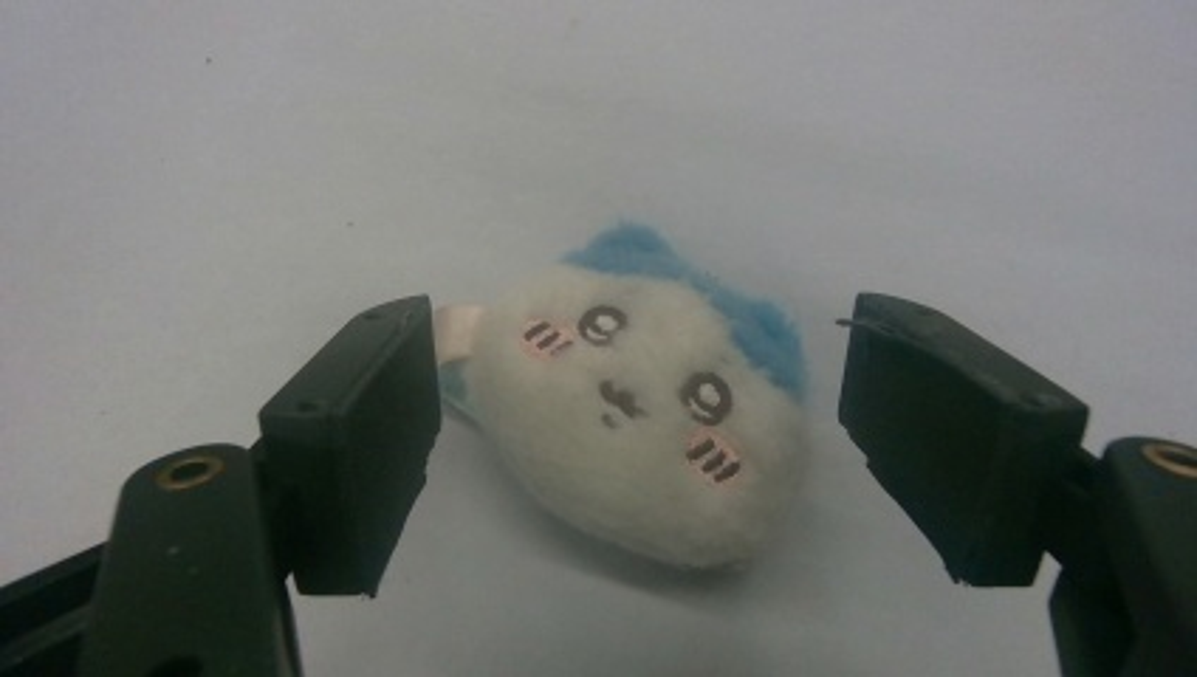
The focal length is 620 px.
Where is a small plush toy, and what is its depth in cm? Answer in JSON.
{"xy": [622, 373], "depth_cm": 10.0}
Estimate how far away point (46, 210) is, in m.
0.147
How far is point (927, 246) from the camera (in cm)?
14.5
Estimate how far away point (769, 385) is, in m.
0.104
